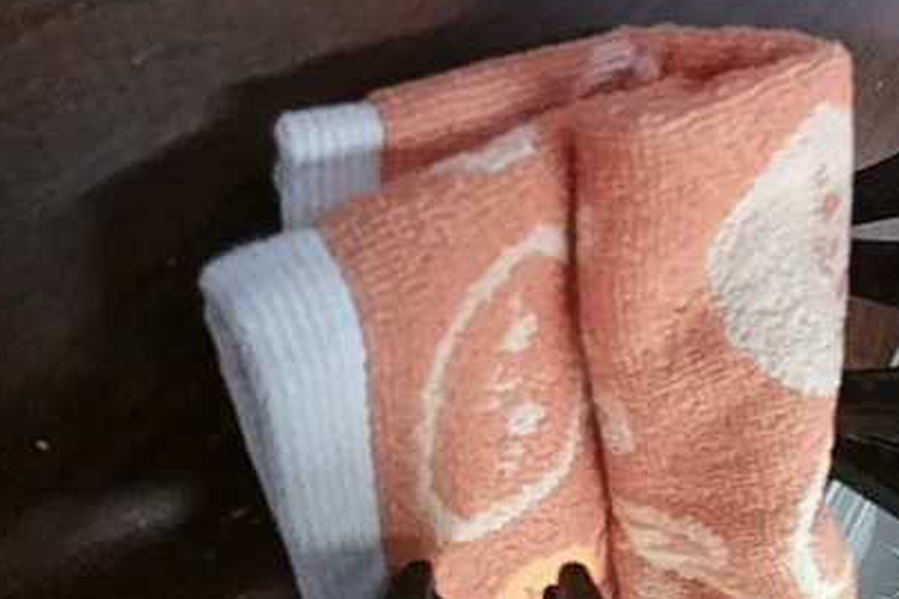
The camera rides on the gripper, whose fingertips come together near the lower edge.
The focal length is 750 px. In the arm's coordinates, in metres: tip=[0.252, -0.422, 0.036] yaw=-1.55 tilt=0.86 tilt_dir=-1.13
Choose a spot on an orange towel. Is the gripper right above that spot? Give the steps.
Orange towel: pixel (546, 306)
Spot straight below the gripper: (373, 525)
Error right in the image ~ 0.018 m
Error up in the image ~ 0.037 m
Image right, in the arm's axes = (cos(yaw), sin(yaw)) = (cos(-1.55), sin(-1.55)) = (0.021, -1.000)
Image up, in the arm's axes = (-sin(yaw), cos(yaw)) = (1.000, 0.021)
Move = error right * image right + error up * image up = 0.018 * (0.021, -1.000) + 0.037 * (1.000, 0.021) = (0.037, -0.017) m
Target = tip + move = (0.252, -0.422) + (0.037, -0.017) = (0.289, -0.439) m
Length of the move = sqrt(0.037**2 + (-0.017)**2) = 0.041 m
Lined up (within 0.02 m)? 0.041 >= 0.02, so no
